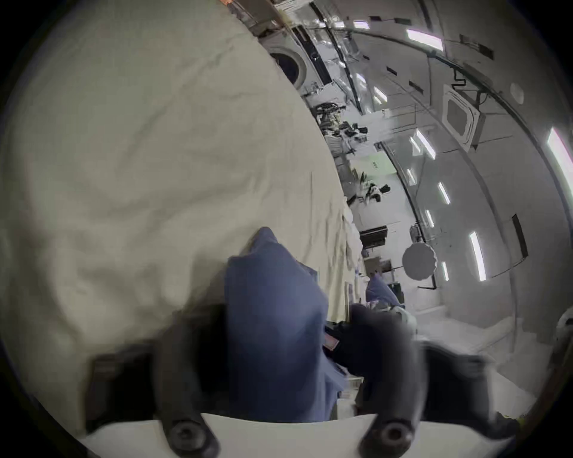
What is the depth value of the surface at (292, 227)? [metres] around 0.234 m
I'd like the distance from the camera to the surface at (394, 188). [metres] around 5.181 m
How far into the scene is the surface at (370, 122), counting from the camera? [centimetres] around 525.4 cm
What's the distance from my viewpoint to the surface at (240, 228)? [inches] around 5.4 in
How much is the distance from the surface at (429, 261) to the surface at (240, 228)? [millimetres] around 3933 mm
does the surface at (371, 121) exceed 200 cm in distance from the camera yes
